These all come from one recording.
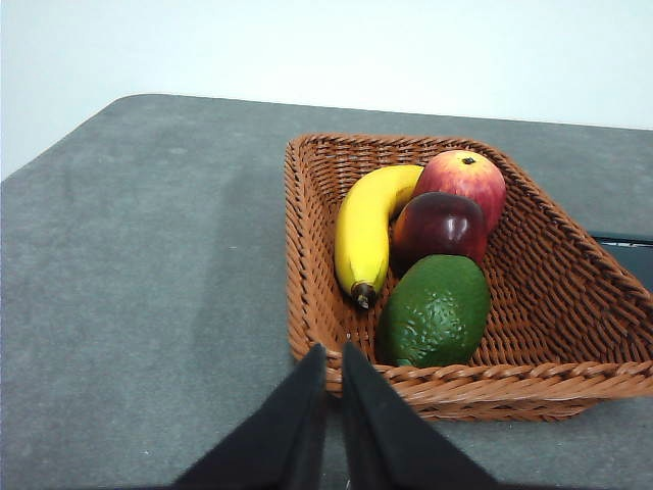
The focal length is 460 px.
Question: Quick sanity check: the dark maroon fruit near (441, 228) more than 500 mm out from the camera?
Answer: no

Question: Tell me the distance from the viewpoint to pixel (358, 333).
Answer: 279 mm

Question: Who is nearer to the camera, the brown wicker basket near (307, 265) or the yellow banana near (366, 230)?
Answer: the brown wicker basket

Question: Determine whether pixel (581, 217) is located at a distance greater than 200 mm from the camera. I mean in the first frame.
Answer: yes

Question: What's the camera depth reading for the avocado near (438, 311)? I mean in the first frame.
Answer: 230 mm

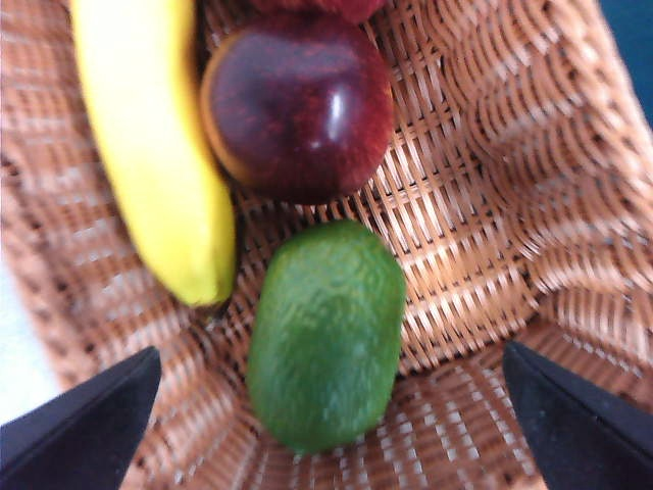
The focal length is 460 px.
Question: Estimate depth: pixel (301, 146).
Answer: 135 mm

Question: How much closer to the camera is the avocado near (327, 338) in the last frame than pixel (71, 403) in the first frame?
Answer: 95 mm

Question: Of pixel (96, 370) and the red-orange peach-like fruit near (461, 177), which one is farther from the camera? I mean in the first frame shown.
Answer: the red-orange peach-like fruit near (461, 177)

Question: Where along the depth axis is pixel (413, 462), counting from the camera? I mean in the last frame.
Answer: 165 mm

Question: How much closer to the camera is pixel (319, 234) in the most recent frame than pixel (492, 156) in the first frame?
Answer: 247 mm

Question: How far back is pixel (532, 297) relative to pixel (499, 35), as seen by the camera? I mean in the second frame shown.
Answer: 39 mm

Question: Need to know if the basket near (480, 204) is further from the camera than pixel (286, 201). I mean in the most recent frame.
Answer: yes

